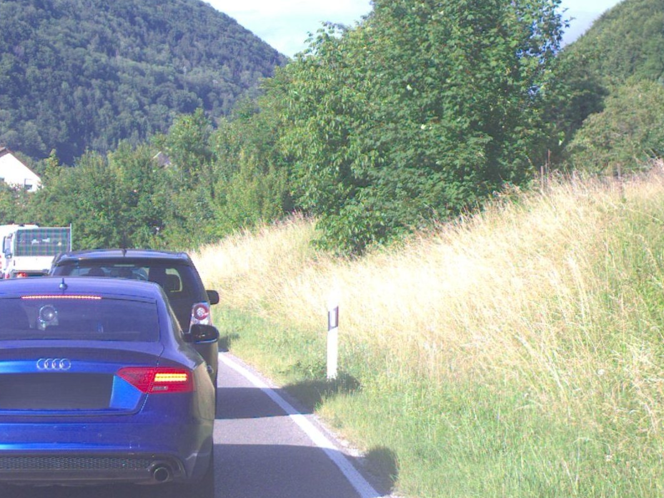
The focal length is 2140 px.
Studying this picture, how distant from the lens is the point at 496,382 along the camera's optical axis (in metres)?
19.6

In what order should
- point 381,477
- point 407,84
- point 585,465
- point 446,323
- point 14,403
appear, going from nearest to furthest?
point 14,403 < point 585,465 < point 381,477 < point 446,323 < point 407,84

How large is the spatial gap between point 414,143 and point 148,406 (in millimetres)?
36309

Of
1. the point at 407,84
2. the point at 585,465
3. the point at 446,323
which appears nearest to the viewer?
the point at 585,465

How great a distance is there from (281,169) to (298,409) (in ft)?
183

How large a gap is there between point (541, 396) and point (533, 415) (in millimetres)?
2122

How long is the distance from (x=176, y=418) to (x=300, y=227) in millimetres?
64860

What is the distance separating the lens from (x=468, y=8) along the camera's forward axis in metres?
45.9

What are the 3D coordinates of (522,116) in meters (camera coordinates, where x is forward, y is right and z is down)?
(47.17, 4.18, -2.88)

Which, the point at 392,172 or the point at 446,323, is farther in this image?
the point at 392,172

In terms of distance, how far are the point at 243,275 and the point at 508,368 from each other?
105ft

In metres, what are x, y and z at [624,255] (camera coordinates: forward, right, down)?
(30.22, 4.11, 0.09)

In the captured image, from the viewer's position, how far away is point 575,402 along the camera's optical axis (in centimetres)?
1736

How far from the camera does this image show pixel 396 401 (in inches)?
768

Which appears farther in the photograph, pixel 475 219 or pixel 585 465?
pixel 475 219

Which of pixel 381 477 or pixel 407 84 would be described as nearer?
pixel 381 477

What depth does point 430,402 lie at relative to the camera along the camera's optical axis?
1864 cm

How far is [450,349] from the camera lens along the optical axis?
23005 mm

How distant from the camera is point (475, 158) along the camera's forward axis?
4578 centimetres

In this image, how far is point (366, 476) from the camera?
1519 centimetres

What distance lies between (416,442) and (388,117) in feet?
121

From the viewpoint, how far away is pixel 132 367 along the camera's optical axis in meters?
11.7

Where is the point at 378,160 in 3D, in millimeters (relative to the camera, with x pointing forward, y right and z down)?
(52468, 1126, -2159)
